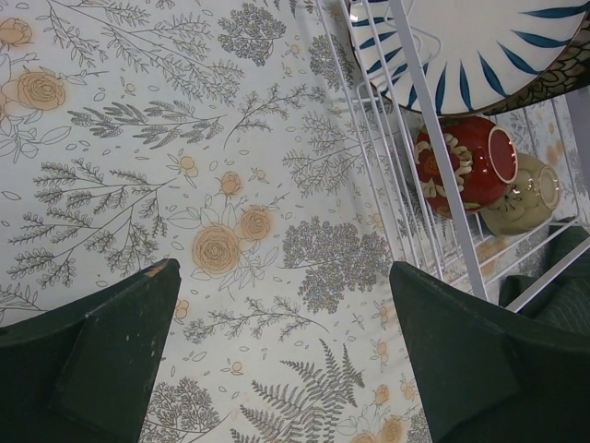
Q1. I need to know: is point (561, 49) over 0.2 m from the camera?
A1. yes

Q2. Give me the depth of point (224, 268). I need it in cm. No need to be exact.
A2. about 29 cm

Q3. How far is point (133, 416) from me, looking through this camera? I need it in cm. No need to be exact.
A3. about 11 cm

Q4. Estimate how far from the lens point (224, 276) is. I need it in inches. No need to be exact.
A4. about 11 in

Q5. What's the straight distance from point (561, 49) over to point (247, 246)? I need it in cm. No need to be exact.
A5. about 31 cm

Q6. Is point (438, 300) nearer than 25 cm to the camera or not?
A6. yes

